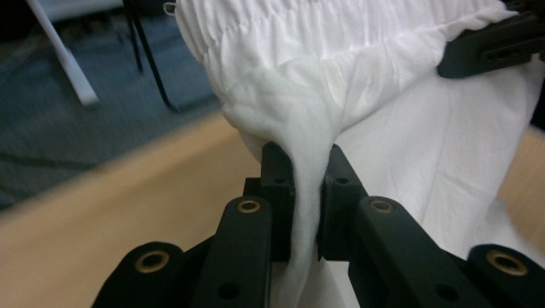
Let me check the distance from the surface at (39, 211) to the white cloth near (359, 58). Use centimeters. 32.8 cm or so.
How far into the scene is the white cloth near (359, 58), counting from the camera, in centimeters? The camera is 14.1 cm from the white cloth near (359, 58).
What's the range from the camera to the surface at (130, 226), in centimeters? 26.9 cm, roughly.
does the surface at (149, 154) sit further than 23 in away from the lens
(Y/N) N.
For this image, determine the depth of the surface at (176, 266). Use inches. Around 2.2 in.
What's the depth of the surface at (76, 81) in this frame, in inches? Looks like 54.0 in.
